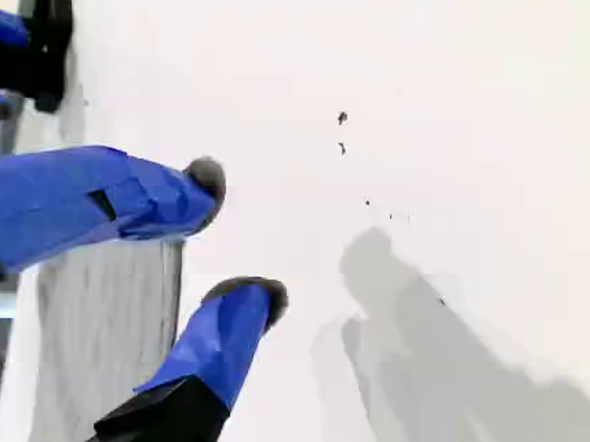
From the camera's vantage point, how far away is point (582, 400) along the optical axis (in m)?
0.099

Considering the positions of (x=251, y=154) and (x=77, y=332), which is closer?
(x=251, y=154)

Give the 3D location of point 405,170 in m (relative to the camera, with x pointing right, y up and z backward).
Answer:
(0.026, 0.012, -0.145)

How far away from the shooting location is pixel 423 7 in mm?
147

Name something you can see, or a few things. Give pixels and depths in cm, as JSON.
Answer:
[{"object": "towel", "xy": [104, 340], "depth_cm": 36.4}]

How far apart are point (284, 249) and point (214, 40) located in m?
0.121

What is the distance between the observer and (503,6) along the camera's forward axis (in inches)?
4.93

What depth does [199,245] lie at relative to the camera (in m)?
0.252

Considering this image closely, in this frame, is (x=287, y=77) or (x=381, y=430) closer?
(x=381, y=430)

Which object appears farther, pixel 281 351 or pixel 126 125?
pixel 126 125

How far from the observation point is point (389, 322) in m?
0.143

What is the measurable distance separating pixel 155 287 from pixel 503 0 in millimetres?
212

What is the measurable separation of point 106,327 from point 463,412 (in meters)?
0.282

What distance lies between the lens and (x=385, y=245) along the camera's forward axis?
0.148 m

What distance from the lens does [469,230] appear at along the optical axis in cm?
12.5

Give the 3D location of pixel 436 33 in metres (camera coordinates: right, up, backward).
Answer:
(0.032, 0.043, -0.142)

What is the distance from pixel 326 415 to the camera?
159 mm

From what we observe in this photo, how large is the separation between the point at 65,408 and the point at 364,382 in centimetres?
35.0
